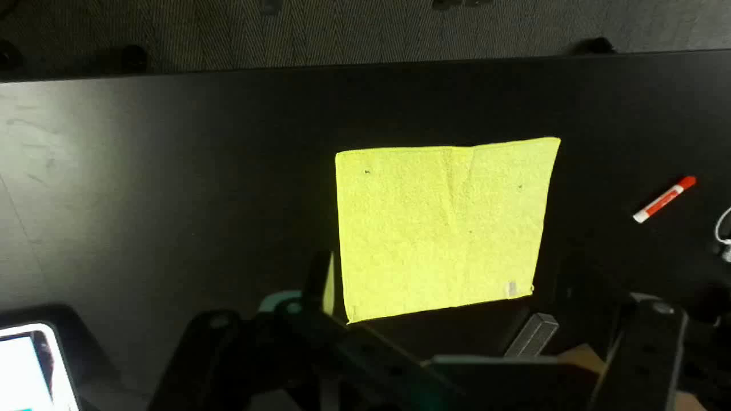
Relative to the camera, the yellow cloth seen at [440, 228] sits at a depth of 27.5 in.
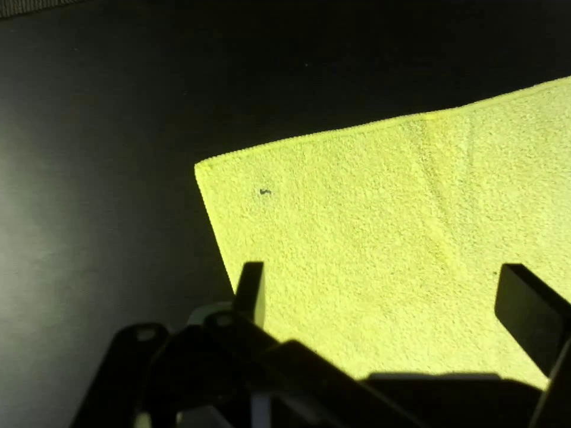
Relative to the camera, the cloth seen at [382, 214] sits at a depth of 14.0 in.
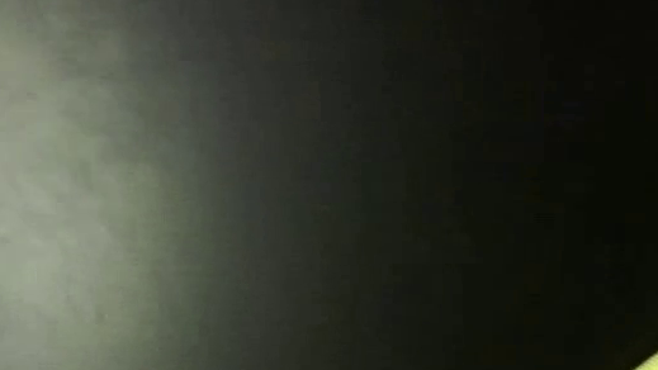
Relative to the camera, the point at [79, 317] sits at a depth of 19.0 in.
